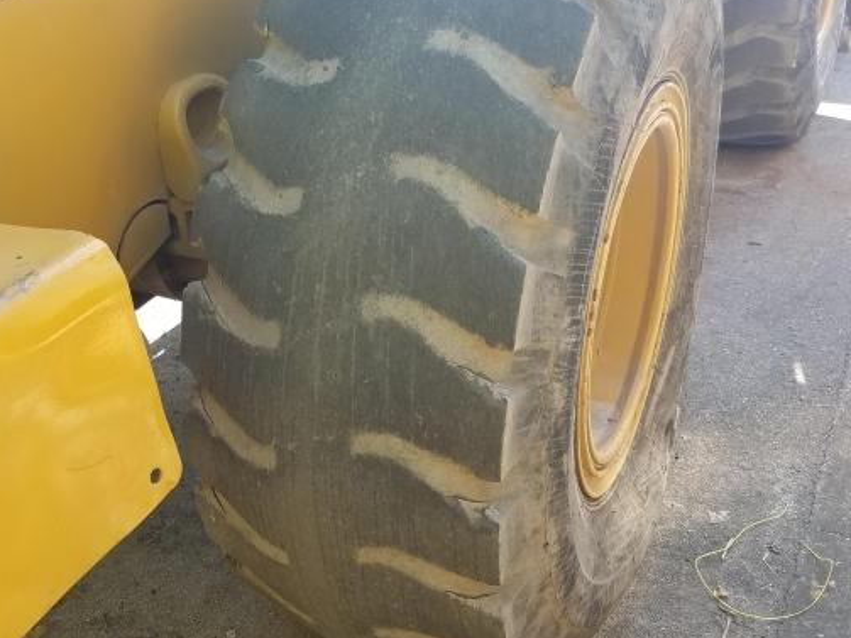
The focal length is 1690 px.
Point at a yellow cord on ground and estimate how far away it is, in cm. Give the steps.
Pixel: (762, 615)
Opposite edges: (694, 566), (829, 583)
Size in pixels = sqrt((829 - 694)^2 + (583 - 566)^2) = 136 px
Real size: about 26.1 cm
Depth = focal length * real size / size in pixels = 1690 * 26.1 / 136 = 324.3 cm
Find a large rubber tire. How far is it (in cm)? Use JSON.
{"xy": [447, 259], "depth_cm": 236.6}
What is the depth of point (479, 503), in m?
2.424
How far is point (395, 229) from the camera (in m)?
2.380
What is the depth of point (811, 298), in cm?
431.2
